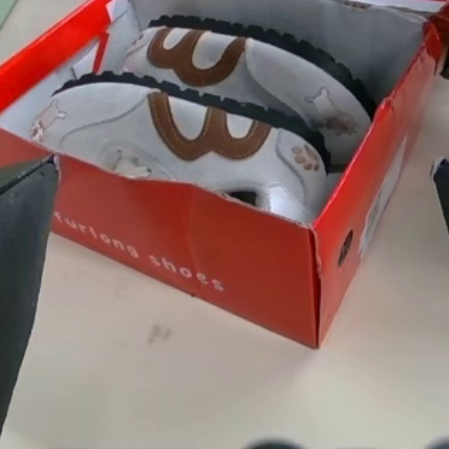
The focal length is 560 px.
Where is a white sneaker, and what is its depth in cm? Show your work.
Location: (139, 127)
Edge pixels: (49, 103), (326, 176)
Size in pixels = sqrt((326 - 49)^2 + (176 - 103)^2) = 286 px
True size ≈ 14.5 cm
Distance = focal length * true size / size in pixels = 560 * 14.5 / 286 = 28.4 cm
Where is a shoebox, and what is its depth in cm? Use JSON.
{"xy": [279, 272], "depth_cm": 21.2}
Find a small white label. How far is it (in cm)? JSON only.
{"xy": [380, 201], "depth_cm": 26.6}
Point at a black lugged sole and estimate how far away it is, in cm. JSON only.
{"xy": [250, 111], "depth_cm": 27.4}
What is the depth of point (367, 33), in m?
0.29
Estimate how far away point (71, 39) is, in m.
0.35
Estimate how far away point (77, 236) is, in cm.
29.6
